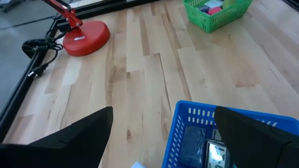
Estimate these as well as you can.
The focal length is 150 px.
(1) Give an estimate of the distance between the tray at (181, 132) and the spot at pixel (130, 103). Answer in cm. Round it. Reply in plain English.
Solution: The 3D distance between the tray at (181, 132) and the spot at pixel (130, 103) comes to 12 cm.
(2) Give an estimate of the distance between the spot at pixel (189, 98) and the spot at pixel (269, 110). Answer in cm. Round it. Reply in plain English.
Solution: The 3D distance between the spot at pixel (189, 98) and the spot at pixel (269, 110) comes to 13 cm.
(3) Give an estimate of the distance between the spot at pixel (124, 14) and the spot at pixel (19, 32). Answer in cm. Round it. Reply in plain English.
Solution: The 3D distance between the spot at pixel (124, 14) and the spot at pixel (19, 32) comes to 303 cm.
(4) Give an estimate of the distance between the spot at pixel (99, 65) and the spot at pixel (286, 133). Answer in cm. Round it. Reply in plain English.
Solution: The 3D distance between the spot at pixel (99, 65) and the spot at pixel (286, 133) comes to 40 cm.
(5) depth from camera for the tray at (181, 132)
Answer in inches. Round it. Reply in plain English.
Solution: In camera coordinates, the tray at (181, 132) has a depth of 10 in.
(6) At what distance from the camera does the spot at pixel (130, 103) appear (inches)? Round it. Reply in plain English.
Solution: In camera coordinates, the spot at pixel (130, 103) has a depth of 12 in.
